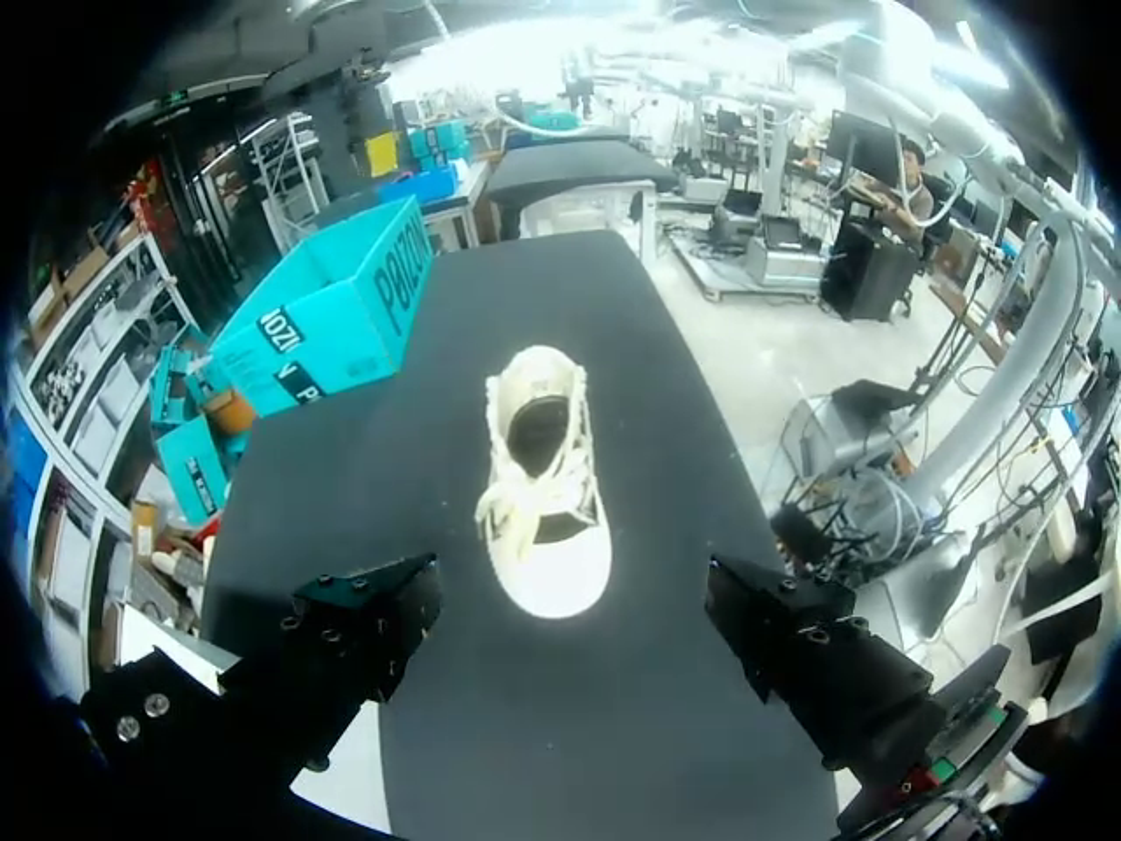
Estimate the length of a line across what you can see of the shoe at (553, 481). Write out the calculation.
True span ≈ 8.0 cm
Endpoints: (483, 492), (594, 475)
Span in the image = √((594 - 483)² + (492 - 475)²) = 112 px
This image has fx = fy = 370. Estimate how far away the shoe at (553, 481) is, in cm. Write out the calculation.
Depth = focal length · true span / span in the image = 370 · 8.0 / 112 = 26.4 cm
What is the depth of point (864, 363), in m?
1.43
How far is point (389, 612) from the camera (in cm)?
6.8
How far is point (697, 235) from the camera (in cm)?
212.5
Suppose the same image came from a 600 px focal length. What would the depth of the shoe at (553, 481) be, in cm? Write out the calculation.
Depth = focal length · true span / span in the image = 600 · 8.0 / 112 = 42.9 cm
